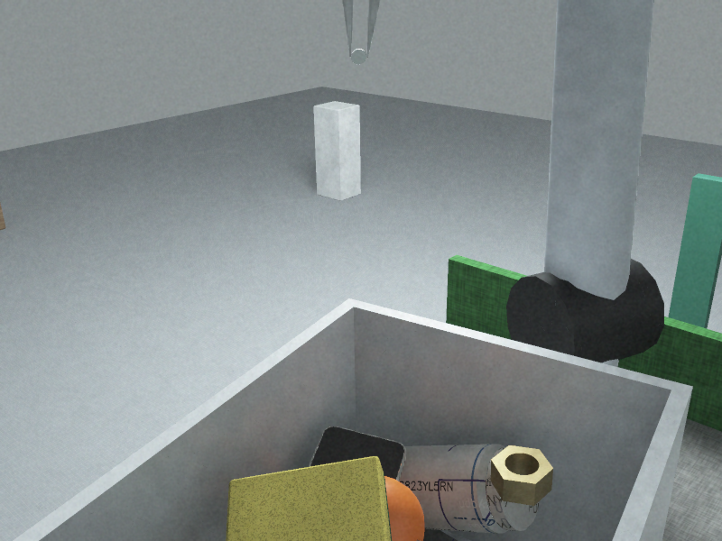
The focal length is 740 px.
How far is the nut at (522, 484) from pixel (630, 361)? around 446 mm
Looking at this photo, what's the depth of the nut at (522, 484)? around 519 mm
From this vantage point, how far off is pixel (596, 308)? around 725 mm
Could you estimate how far pixel (415, 310) is from the camera? around 2500 mm
whether pixel (495, 435) is farther from the viewer than pixel (194, 377) no
Along the camera's viewing axis, how much farther is pixel (630, 361) than pixel (396, 461)? around 295 mm
